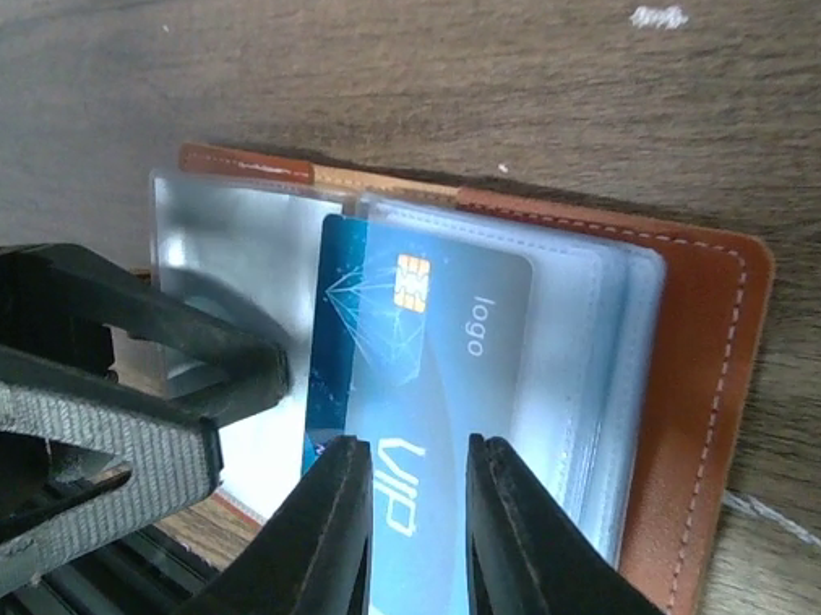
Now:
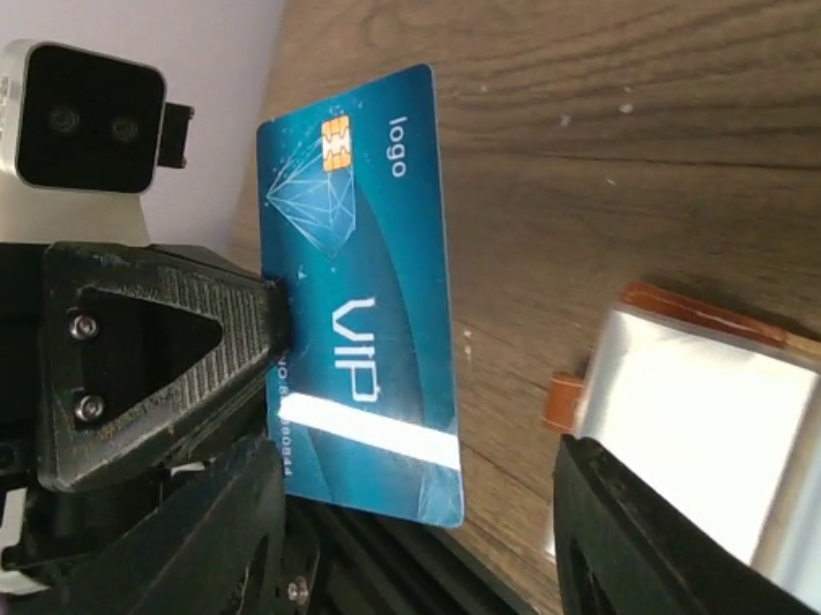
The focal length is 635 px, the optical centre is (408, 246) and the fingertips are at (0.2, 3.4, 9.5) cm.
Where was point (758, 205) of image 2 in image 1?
[299, 23]
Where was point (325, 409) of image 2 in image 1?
out of view
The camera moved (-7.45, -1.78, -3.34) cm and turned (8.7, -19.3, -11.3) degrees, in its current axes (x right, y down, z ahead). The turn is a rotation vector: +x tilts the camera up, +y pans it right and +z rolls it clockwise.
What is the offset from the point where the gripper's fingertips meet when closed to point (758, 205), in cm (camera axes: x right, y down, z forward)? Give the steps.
Same point in image 1: (299, 23)
Lens distortion: small
With the camera's turn undone = (299, 23) rotated by (-8.7, 19.3, 11.3) degrees = (549, 130)
Parallax in x = 549 − 758 = -209 px
Pixels from centre = 549 − 408 = 141 px
Depth = (focal length × move right − pixels from centre × move ahead) ÷ parallax = (635 × (-7.45) − 141 × (-3.34)) ÷ (-209) = (-4730.75 − (-470.94)) ÷ (-209) = -4259.81 ÷ (-209) = 20.4 cm
Right of the camera = (x − centre x) × depth ÷ focal length = (758 − 408) × 20.4 ÷ 635 = 11.2 cm
Down from the camera = (y − centre y) × depth ÷ focal length = (205 − 246) × 20.4 ÷ 635 = -1.3 cm
From the fingertips = (right, down, depth) − fingertips = (11.2, -1.3, 20.4) − (0.2, 3.4, 9.5) = (11.0, -4.7, 10.9) cm
Between the fingers? no
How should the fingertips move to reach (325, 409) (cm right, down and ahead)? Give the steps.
Same point in image 1: out of view, so can't triangulate
Depth by eye ≈ 13.3 cm
Right of the camera = (x − centre x) × depth ÷ focal length = (325 − 408) × 13.3 ÷ 635 = -1.7 cm
Down from the camera = (y − centre y) × depth ÷ focal length = (409 − 246) × 13.3 ÷ 635 = 3.4 cm
From the fingertips = (right, down, depth) − fingertips = (-1.7, 3.4, 13.3) − (0.2, 3.4, 9.5) = (-1.9, 0.0, 3.8) cm
Between the fingers? no
